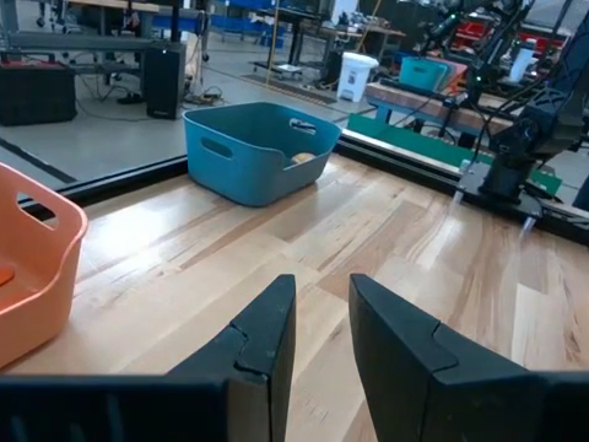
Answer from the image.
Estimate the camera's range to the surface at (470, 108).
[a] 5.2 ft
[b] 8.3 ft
a
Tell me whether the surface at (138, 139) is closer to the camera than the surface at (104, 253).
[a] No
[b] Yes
a
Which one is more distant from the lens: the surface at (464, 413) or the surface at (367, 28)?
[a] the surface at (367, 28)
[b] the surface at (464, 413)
a
